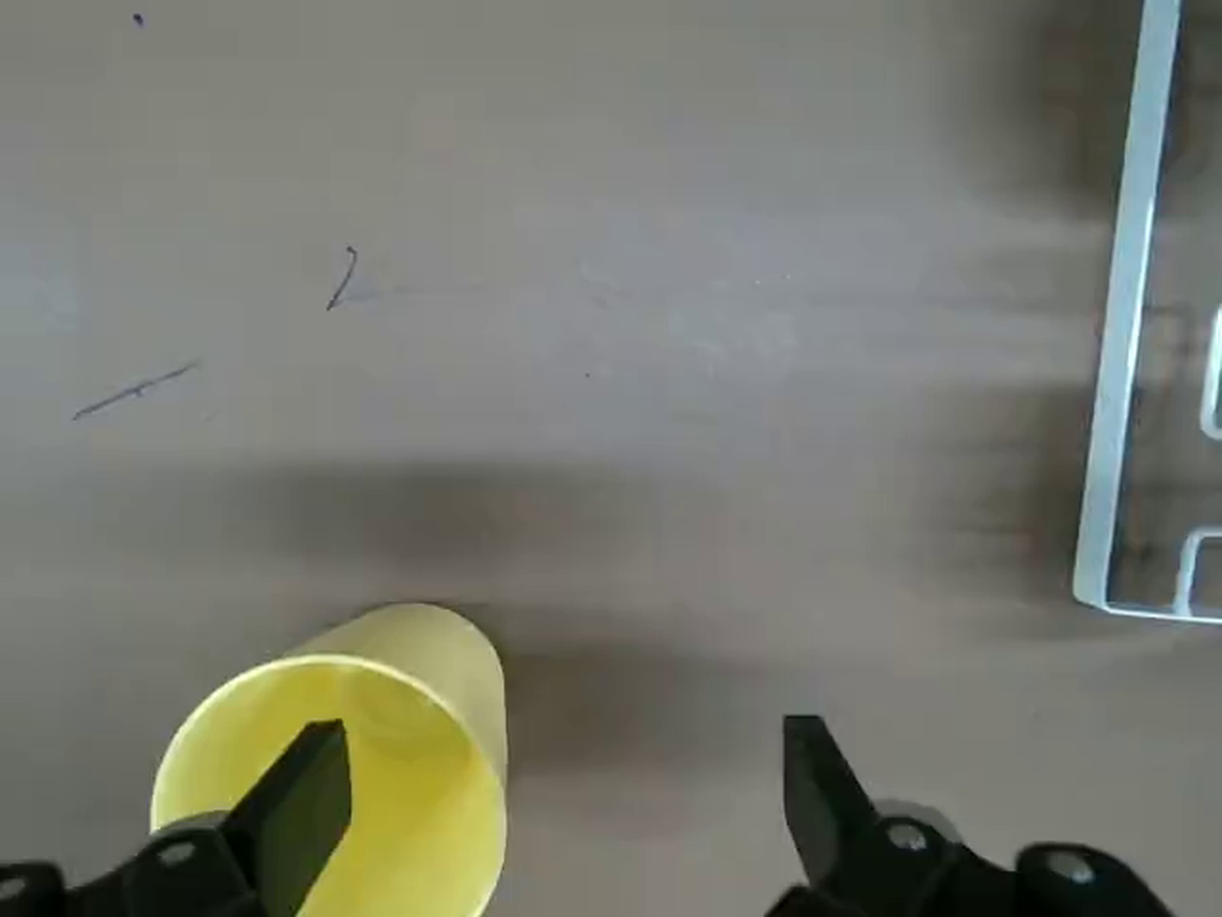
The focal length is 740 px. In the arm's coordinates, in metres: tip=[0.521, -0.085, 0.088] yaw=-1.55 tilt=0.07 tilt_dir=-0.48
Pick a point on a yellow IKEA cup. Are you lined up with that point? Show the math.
Yellow IKEA cup: at (417, 803)
Where the gripper would land: (579, 616)
Error right in the picture ≈ -0.048 m
Error up in the picture ≈ -0.047 m
Picture right, in the arm's axes = (cos(yaw), sin(yaw)) = (cos(-1.55), sin(-1.55)) = (0.021, -1.000)
Picture up, in the arm's axes = (-sin(yaw), cos(yaw)) = (1.000, 0.021)
Move = error right × picture right + error up × picture up = -0.048 × (0.021, -1.000) + (-0.047) × (1.000, 0.021) = (-0.048, 0.047) m
New position = tip + move = (0.521, -0.085) + (-0.048, 0.047) = (0.473, -0.038) m
Length of the move = √((-0.048)² + 0.047²) = 0.067 m
Lined up (within 0.02 m)? 0.067 ≥ 0.02, so no
